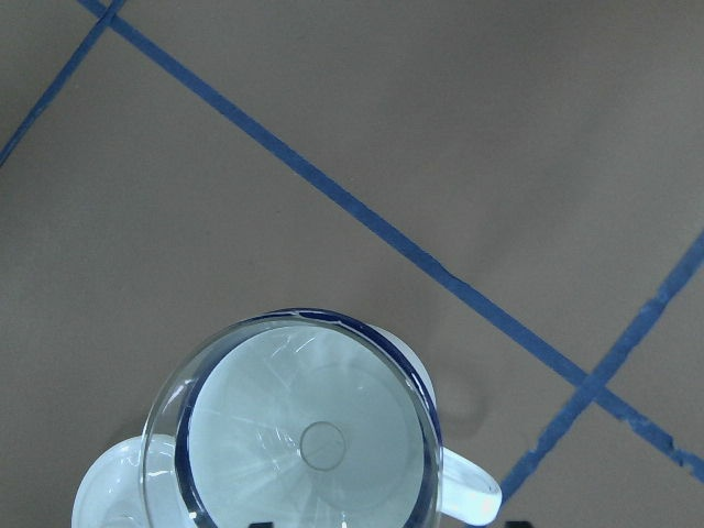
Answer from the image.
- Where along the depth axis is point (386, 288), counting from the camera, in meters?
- around 0.302 m
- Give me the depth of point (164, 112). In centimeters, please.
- around 34.6 cm
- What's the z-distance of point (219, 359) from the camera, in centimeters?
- around 22.3 cm
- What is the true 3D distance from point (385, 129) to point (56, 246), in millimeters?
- around 240 mm
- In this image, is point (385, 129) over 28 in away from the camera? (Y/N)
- N
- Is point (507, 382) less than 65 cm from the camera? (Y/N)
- Y
